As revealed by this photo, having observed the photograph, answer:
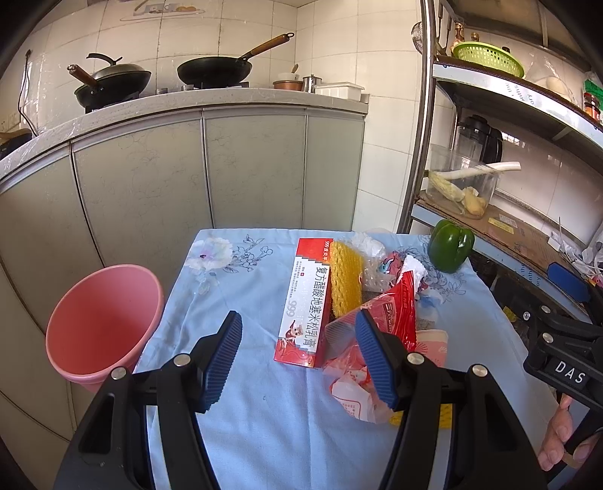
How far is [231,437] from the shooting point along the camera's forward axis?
147mm

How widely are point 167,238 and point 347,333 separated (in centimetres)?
64.4

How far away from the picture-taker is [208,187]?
66.0 centimetres

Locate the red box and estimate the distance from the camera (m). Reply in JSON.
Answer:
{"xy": [307, 302], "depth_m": 0.222}

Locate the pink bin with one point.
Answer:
(102, 320)

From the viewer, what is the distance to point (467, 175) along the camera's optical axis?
500 millimetres

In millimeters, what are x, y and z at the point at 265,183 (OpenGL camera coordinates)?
(-121, 256, -791)

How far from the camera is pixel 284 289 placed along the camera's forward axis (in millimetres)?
310

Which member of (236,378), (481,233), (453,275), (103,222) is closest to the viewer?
(236,378)

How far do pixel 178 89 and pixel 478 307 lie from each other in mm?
1359

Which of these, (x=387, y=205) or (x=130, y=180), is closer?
(x=130, y=180)

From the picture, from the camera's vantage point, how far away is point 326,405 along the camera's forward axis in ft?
0.595

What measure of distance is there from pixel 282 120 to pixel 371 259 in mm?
656

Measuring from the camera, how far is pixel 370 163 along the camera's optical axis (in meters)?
1.046

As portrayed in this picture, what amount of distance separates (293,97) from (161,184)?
0.517 meters

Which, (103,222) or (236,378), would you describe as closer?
(236,378)

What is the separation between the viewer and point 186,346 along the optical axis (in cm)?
22.1

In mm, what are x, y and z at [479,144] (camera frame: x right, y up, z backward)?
(562, 349, -503)

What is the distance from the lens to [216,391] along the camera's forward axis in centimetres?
7.3
